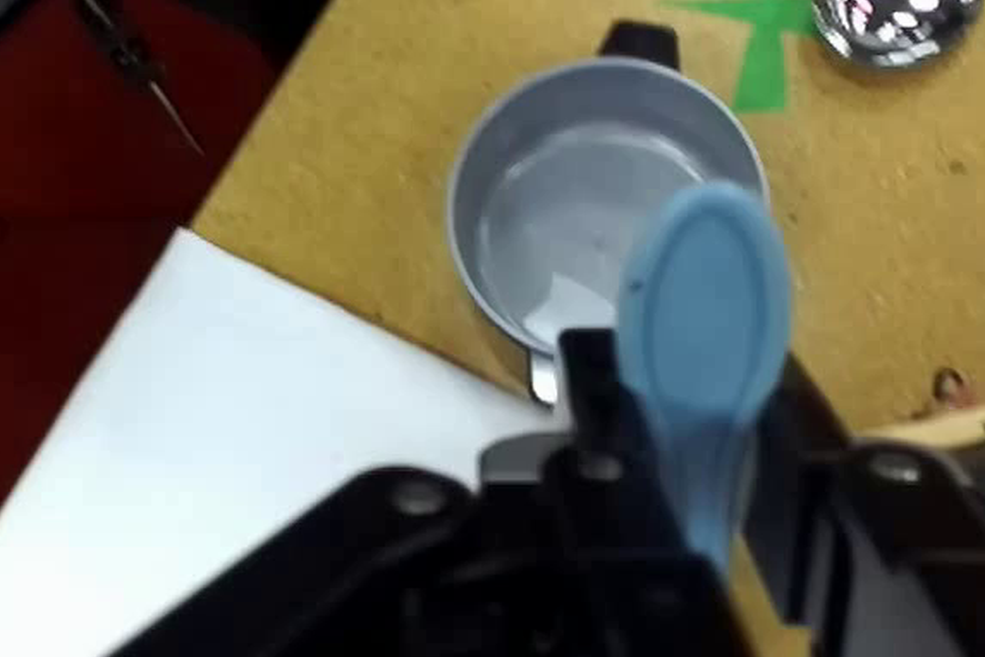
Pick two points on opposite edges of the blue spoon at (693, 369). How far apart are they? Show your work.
True size: about 1.9 cm
Opposite edges: (616, 353), (776, 386)
Apparent size = sqrt((776 - 616)^2 + (386 - 353)^2) = 163 px
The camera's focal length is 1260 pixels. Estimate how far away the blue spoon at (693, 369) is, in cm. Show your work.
Depth = focal length * true size / apparent size = 1260 * 1.9 / 163 = 14.7 cm
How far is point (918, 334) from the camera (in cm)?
51.2
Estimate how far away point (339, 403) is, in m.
0.528
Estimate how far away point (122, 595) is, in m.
0.522
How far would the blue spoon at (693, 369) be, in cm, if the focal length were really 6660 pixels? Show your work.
Depth = focal length * true size / apparent size = 6660 * 1.9 / 163 = 77.6 cm
